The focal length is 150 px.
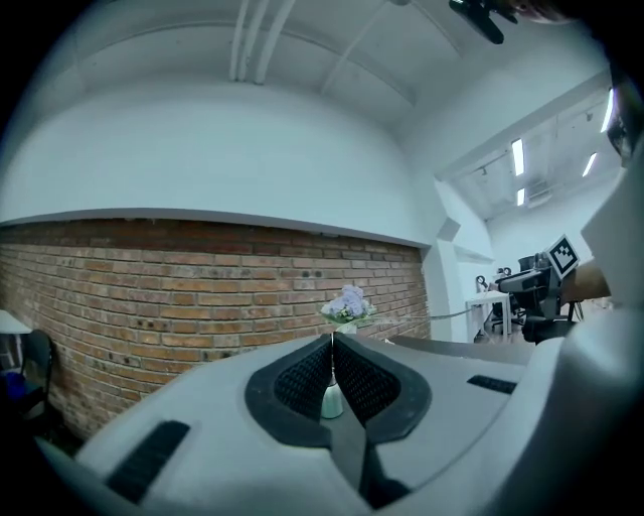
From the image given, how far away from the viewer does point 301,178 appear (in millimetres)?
725

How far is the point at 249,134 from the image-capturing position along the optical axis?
648 millimetres

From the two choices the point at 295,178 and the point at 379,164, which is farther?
the point at 379,164

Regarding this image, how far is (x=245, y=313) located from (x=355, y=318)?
0.462 meters

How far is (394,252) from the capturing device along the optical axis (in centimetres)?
111.7

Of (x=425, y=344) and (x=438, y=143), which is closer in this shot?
(x=425, y=344)

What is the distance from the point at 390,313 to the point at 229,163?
125.9cm

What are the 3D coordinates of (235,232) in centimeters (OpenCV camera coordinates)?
(-42.0, -12.3, 64.4)

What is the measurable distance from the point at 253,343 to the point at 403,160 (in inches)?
80.51

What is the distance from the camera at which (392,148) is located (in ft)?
4.561

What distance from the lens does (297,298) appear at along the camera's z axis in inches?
27.72

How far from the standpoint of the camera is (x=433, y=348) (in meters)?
0.587

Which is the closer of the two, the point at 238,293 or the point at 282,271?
the point at 238,293

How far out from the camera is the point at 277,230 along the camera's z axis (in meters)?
0.741

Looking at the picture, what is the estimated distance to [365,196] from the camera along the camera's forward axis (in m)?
0.917

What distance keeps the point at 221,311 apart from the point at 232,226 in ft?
1.273

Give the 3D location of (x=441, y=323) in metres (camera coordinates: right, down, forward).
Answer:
(0.973, 0.545, 1.046)

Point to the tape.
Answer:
(426, 317)
